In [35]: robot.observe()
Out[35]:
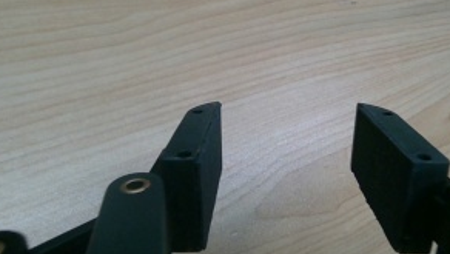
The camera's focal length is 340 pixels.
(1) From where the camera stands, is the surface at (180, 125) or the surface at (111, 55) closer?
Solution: The surface at (180, 125)
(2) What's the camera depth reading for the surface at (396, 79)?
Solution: 7.5 inches
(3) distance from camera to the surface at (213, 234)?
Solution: 5.0 inches
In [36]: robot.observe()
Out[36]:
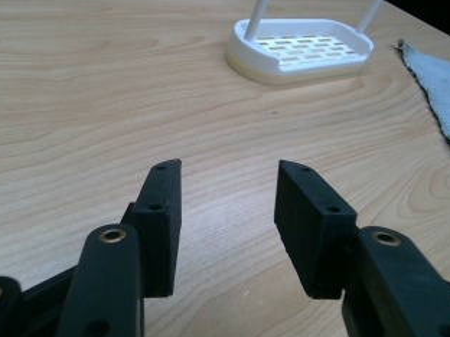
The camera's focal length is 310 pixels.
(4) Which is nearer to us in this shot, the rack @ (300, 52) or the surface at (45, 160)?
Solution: The surface at (45, 160)
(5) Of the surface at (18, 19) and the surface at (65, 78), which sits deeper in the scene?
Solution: The surface at (18, 19)
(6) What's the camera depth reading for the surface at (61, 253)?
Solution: 5.0 inches
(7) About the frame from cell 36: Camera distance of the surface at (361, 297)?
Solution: 2.7 inches
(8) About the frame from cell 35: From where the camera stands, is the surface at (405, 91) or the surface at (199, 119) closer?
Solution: The surface at (199, 119)
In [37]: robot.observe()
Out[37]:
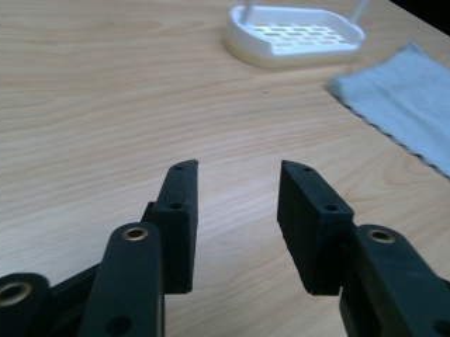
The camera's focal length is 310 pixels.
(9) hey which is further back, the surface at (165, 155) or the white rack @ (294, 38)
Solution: The white rack @ (294, 38)
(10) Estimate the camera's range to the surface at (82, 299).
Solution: 2.4 inches
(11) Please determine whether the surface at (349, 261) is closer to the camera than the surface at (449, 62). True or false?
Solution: True
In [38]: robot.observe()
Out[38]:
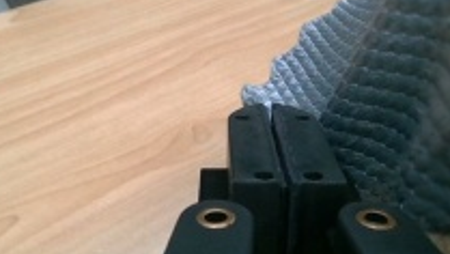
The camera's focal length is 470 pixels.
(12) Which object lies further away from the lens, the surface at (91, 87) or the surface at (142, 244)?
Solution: The surface at (91, 87)
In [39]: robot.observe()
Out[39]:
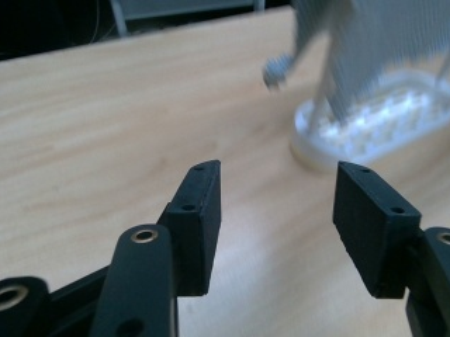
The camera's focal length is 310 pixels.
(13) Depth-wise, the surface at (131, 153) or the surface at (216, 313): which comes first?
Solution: The surface at (216, 313)
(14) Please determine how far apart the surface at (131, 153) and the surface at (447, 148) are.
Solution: 10.4 inches
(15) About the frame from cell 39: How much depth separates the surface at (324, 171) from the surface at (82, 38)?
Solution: 58.8 inches
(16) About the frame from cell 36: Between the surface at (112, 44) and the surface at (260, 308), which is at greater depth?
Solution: The surface at (112, 44)
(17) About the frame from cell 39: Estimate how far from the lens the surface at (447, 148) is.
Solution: 9.7 inches
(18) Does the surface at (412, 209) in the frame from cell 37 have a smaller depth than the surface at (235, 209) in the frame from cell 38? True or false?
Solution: False
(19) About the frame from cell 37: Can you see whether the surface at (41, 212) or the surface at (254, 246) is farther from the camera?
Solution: The surface at (254, 246)
